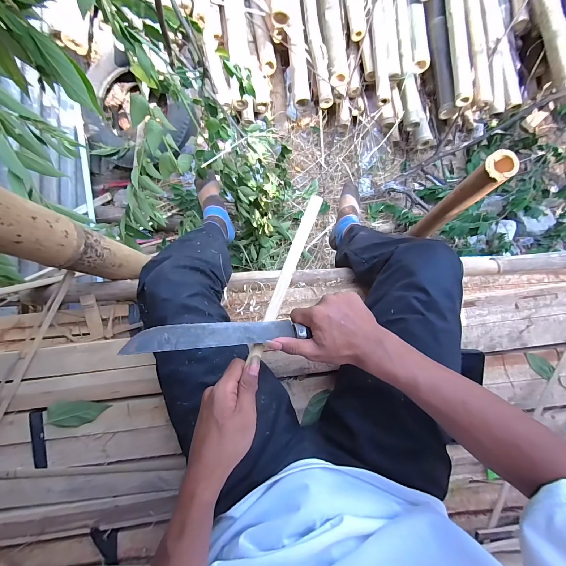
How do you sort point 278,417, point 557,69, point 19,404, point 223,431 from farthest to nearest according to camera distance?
point 557,69, point 19,404, point 278,417, point 223,431

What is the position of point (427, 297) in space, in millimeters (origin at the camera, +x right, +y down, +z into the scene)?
(214, 21, 410)

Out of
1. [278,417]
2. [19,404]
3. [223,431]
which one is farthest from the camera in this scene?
[19,404]

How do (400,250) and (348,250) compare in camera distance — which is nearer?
(400,250)

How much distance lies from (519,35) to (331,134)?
3.353 ft

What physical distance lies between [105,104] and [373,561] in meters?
1.757

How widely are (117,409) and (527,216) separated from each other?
1.709 metres

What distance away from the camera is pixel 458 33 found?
115.2 centimetres

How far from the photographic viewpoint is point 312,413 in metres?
0.501

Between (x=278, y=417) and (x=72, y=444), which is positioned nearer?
(x=278, y=417)

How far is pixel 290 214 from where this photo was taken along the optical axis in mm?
1280

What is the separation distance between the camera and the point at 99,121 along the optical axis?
4.020ft

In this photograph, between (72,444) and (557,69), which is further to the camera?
(557,69)

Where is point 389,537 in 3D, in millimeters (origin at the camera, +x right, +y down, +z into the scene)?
(117, 281, 306)

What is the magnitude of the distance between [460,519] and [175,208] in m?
1.390

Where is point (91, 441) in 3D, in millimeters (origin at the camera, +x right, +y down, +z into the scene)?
(-343, 285, 499)

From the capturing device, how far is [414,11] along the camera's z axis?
4.091 ft

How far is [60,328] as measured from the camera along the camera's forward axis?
57.8cm

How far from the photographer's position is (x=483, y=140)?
1322 mm

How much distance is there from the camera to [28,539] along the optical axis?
485 mm

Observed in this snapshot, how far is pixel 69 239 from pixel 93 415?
31.2cm

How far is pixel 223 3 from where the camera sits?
3.930ft

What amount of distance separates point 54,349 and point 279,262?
31.37 inches
